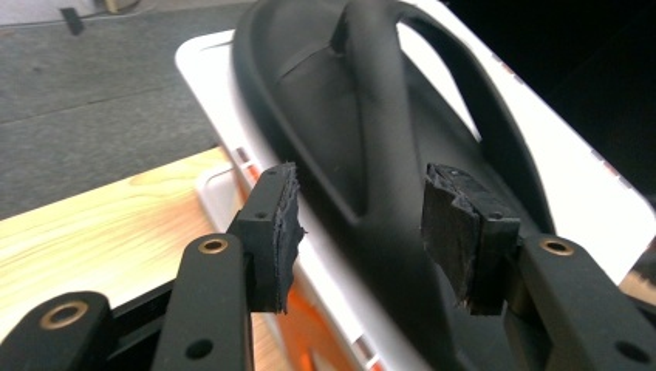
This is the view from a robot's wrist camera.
The white shoe rack seen at column 596, row 194 — depth? Report lengths in metres.
approx. 0.234 meters
Distance of the surface at column 409, row 130 relative to the black sandal seen at column 372, row 132? Report lengths in metres.
approx. 0.017 meters
Find the distance between the black sandal seen at column 372, row 132 and the camera. Report lengths in metres.
approx. 0.159 meters
Tell me how far into the scene the surface at column 382, row 255 sits, measured from the camera. Report lengths in metres.
approx. 0.145 meters
Estimate depth: the surface at column 37, row 78. Report lengths in metres.
approx. 1.061 meters
